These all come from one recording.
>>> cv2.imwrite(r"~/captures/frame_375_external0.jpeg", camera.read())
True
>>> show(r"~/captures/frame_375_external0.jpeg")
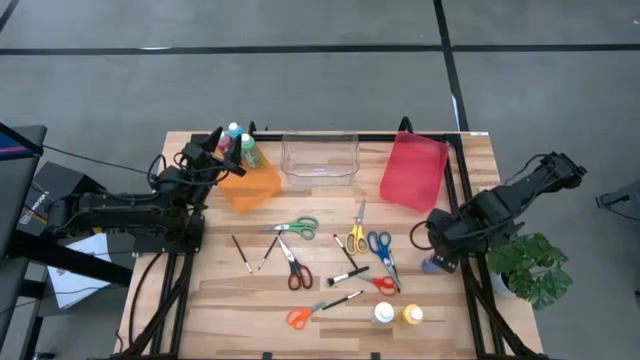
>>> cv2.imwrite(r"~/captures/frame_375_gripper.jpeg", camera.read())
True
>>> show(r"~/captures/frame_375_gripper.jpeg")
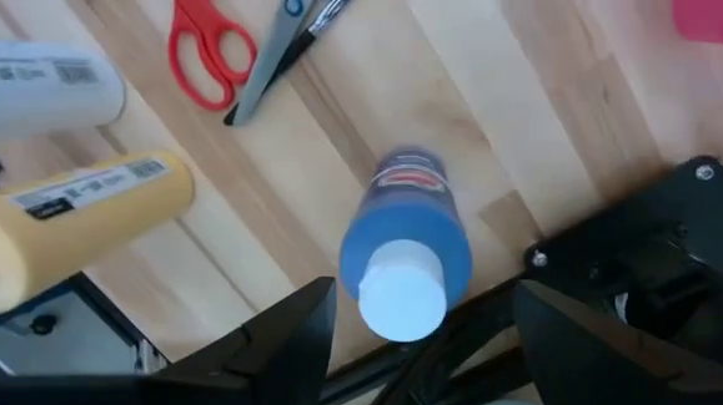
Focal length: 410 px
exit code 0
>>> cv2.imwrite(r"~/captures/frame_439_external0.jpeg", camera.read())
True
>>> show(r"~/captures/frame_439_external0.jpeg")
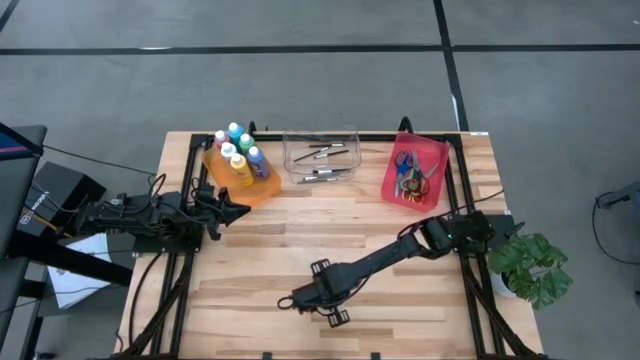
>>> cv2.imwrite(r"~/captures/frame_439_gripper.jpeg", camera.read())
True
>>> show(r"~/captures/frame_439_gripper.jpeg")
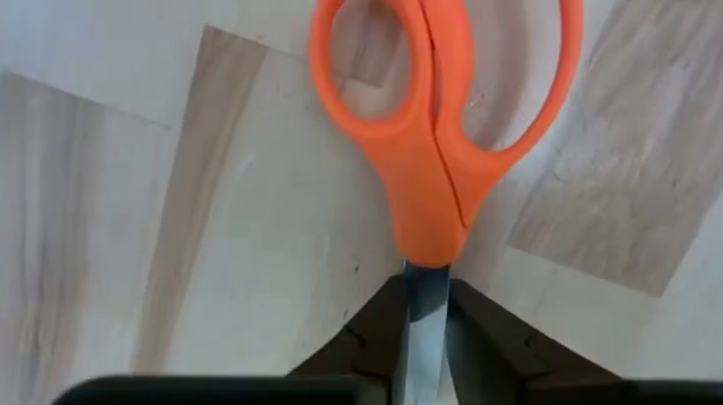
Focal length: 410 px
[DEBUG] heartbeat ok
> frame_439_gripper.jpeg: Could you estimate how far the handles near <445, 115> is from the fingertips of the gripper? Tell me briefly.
Roughly 2 in.
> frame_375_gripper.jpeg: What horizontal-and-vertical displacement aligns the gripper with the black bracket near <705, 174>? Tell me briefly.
About 7 in to the right and 0 in up.
